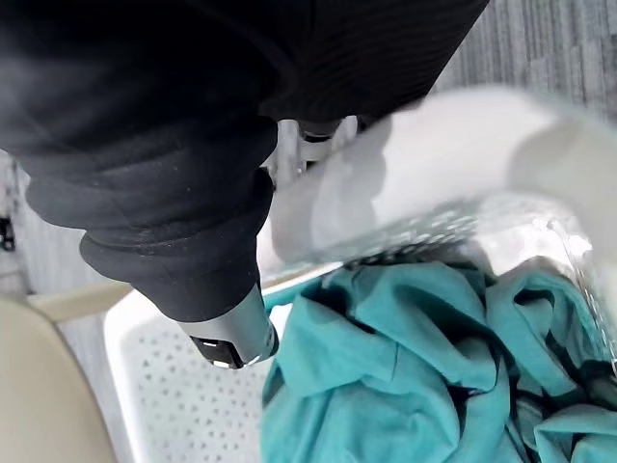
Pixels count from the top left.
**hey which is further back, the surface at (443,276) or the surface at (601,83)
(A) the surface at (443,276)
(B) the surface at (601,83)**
(B) the surface at (601,83)

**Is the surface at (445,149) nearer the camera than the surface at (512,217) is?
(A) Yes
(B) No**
(A) Yes

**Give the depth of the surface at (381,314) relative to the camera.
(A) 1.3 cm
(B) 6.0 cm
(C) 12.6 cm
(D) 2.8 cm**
(C) 12.6 cm

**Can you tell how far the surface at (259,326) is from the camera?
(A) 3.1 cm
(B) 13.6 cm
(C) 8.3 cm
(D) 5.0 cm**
(C) 8.3 cm

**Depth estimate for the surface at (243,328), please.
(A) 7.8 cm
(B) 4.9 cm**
(A) 7.8 cm

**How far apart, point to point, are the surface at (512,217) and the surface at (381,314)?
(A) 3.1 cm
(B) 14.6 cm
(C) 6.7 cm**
(C) 6.7 cm

